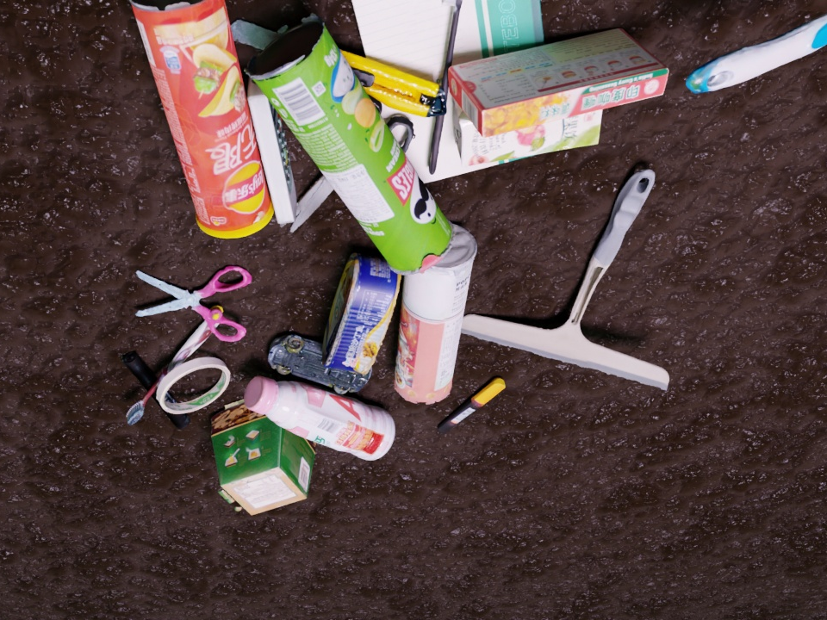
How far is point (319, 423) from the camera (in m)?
0.90
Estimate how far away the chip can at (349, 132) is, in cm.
66.3
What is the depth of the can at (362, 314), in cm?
83.4
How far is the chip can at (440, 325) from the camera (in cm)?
84.9
